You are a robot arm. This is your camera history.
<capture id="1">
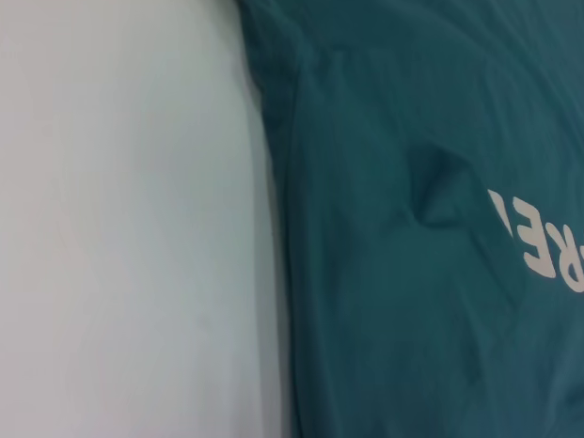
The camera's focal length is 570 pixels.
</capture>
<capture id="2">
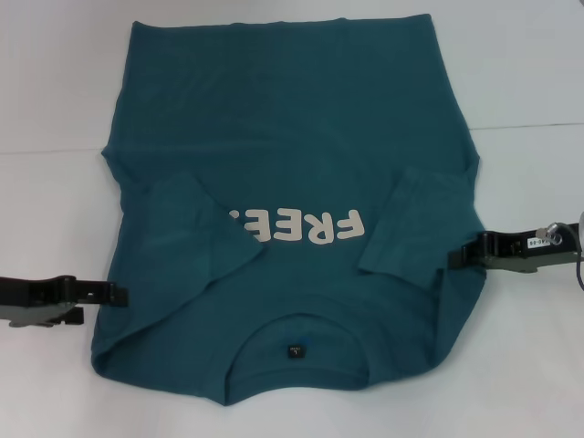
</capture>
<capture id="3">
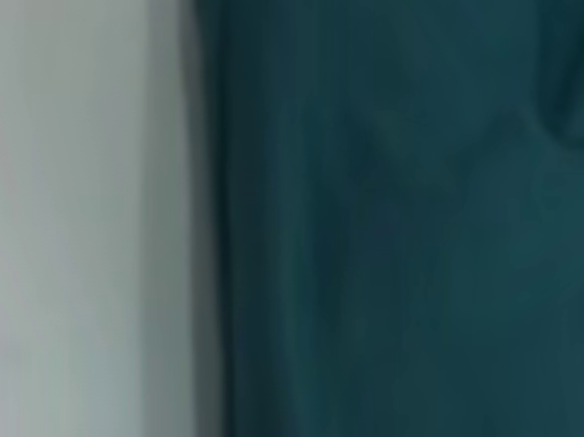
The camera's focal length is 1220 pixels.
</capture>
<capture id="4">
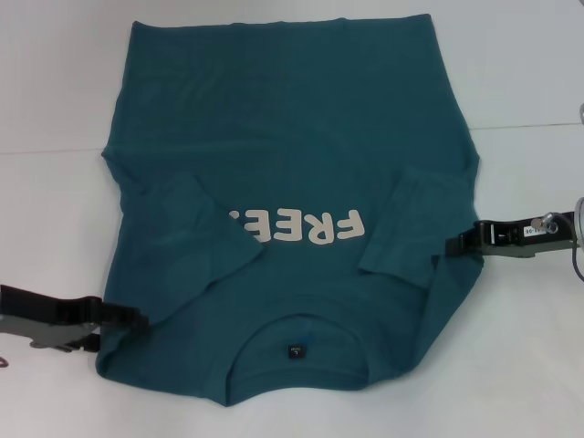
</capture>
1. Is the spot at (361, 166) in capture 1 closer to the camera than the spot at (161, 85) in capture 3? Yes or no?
no
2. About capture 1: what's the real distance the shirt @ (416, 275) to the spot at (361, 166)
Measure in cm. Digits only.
6.1
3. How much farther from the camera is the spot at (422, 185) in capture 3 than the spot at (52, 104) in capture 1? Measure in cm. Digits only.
3.4
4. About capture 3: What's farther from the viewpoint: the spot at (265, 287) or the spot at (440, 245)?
spot at (440, 245)
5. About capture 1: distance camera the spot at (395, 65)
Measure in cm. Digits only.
35.8
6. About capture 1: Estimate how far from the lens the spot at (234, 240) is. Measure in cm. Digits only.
23.6
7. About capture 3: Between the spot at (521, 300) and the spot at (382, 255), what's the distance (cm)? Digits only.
3.8
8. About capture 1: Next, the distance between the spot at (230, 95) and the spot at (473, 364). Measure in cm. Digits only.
17.9
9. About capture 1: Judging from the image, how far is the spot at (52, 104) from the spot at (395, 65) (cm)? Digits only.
21.8
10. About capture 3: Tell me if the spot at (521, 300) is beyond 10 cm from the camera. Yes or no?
yes
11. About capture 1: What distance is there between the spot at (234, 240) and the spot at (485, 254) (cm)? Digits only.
16.3
